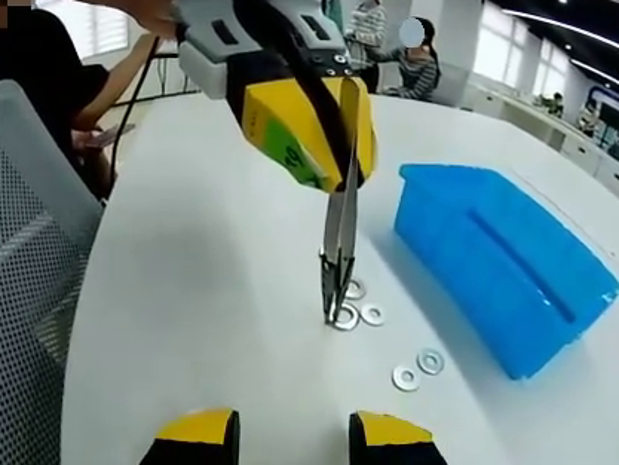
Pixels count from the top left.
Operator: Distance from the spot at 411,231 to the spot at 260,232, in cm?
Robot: 11.2 centimetres
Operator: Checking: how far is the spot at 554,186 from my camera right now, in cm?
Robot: Roughly 45.5 centimetres.
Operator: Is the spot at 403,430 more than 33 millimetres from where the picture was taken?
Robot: yes
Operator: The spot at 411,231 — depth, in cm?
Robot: Approximately 22.6 centimetres.
